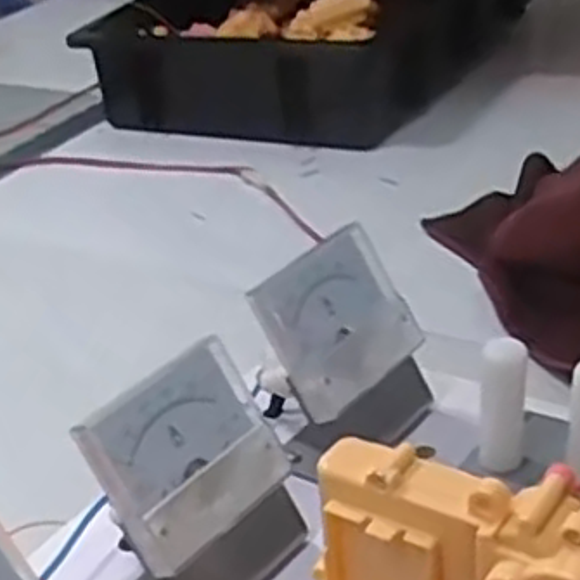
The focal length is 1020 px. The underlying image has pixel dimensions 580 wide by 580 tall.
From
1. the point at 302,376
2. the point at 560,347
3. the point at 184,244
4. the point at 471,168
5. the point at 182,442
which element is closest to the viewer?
the point at 182,442

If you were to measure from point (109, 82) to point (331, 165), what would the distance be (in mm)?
255

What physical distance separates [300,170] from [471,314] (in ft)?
0.898

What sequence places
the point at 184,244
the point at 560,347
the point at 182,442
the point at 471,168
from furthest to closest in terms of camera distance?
the point at 471,168
the point at 184,244
the point at 560,347
the point at 182,442

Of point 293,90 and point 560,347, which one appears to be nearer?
point 560,347

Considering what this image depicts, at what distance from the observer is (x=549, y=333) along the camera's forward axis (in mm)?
585

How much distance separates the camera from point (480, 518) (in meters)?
0.255

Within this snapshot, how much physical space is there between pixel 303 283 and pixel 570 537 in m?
0.168

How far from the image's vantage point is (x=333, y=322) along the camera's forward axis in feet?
1.290

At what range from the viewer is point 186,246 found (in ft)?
2.449

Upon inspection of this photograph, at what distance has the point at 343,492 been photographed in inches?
10.95

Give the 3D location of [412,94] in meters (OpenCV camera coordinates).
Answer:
(0.104, -0.167, 0.916)

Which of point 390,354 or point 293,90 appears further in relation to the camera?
point 293,90

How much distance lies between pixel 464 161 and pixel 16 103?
1.810ft

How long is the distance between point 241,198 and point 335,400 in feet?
1.492

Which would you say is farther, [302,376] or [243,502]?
[302,376]

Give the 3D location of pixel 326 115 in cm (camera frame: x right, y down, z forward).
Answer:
(2.9, -14.5, 88.1)

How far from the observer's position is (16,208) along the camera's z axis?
0.808 meters

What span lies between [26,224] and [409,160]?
0.311 m

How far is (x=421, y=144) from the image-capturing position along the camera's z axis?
34.42 inches

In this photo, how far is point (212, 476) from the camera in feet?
1.087

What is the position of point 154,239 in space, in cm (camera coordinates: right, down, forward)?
(-10.1, -3.7, 75.9)

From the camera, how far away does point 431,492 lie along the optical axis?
264 millimetres
